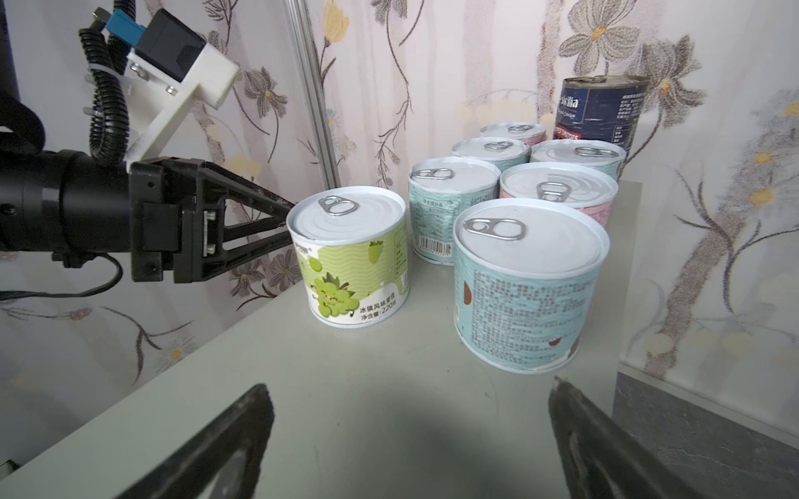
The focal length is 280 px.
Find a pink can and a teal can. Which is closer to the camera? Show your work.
Pink can: at (578, 186), depth: about 19.5 cm
Teal can: at (453, 182), depth: about 21.6 cm
Compare the depths: 19.5 < 21.6
Closer: pink can
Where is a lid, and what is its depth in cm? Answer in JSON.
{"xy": [531, 238], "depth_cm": 14.7}
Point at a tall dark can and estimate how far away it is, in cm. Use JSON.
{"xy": [600, 102], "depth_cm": 25.8}
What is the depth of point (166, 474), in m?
0.061
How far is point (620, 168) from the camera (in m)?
0.234
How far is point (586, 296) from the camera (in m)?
0.132
